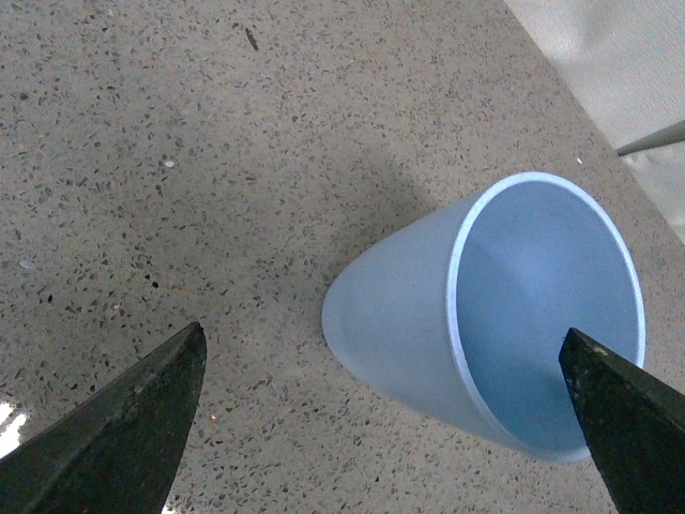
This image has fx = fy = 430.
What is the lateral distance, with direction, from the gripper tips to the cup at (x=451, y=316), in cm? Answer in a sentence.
In the left-right direction, the cup at (x=451, y=316) is displaced from the claw by 1.4 cm to the right.
